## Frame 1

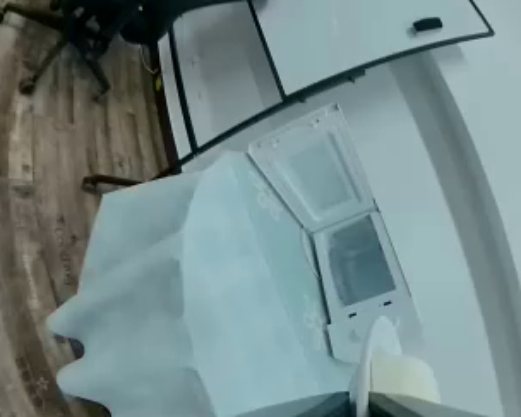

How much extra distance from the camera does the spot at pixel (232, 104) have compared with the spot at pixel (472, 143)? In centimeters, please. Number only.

64.7

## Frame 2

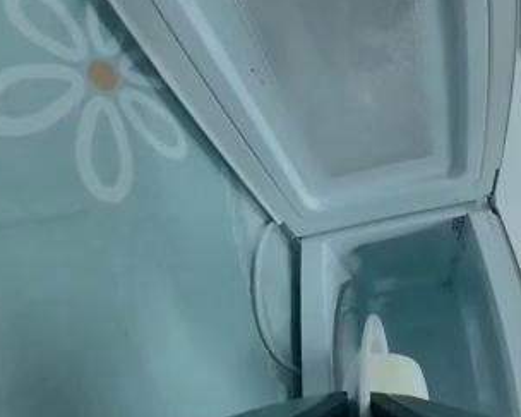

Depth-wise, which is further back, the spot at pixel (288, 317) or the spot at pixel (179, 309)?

spot at pixel (288, 317)

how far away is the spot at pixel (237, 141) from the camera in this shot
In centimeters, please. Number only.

23.6

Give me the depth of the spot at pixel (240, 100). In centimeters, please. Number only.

21.1

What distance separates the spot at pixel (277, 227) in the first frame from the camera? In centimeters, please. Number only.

68.0

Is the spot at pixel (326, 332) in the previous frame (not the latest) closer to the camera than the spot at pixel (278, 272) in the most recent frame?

no

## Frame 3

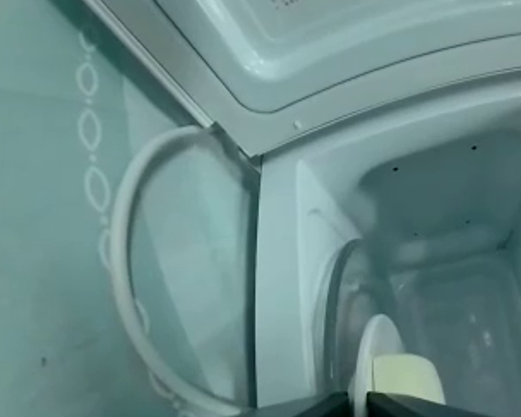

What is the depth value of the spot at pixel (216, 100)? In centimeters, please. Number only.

14.8

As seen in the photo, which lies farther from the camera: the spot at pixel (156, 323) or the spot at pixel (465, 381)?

spot at pixel (465, 381)

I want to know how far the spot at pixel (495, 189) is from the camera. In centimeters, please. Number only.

16.6

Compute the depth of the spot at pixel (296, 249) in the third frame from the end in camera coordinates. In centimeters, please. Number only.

74.3

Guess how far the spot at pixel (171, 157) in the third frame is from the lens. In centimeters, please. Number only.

14.6

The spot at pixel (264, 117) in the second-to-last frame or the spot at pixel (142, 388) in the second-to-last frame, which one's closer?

spot at pixel (142, 388) in the second-to-last frame

